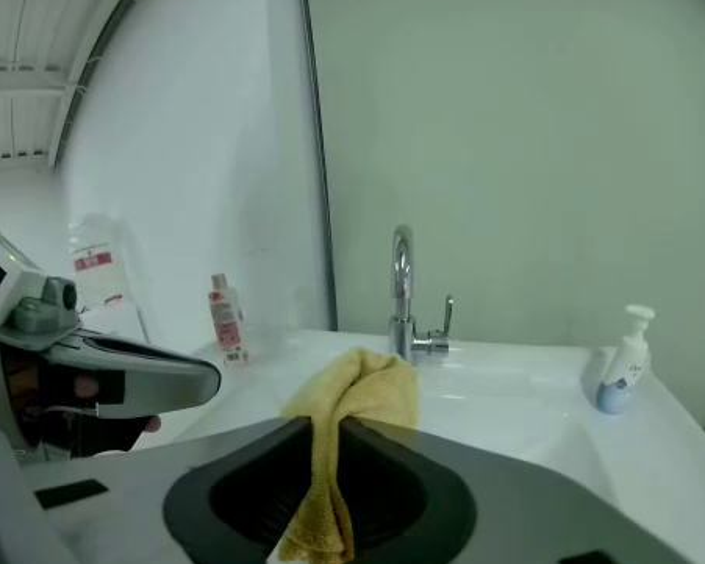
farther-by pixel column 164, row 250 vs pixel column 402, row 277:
48.0 centimeters
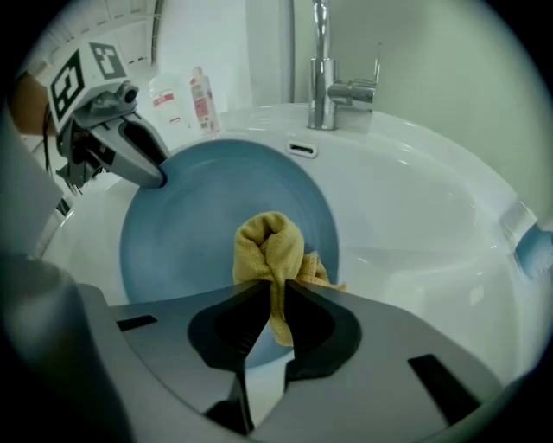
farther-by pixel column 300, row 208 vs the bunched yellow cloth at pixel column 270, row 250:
4.0 centimeters
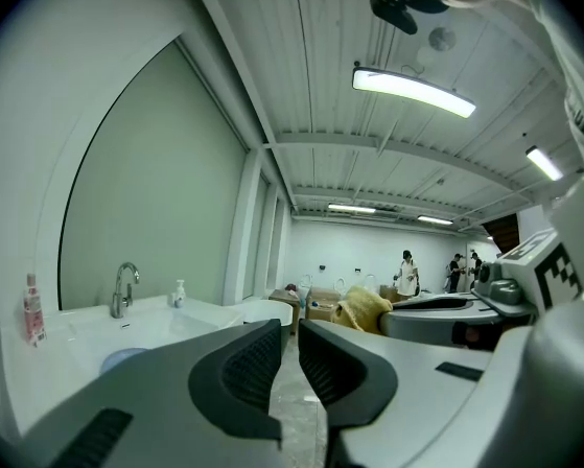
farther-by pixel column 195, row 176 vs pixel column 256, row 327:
107.6 centimeters
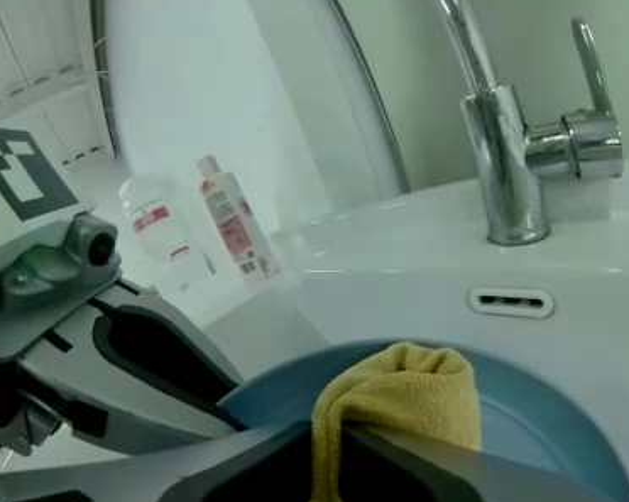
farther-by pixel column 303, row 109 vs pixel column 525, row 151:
25.4 centimeters
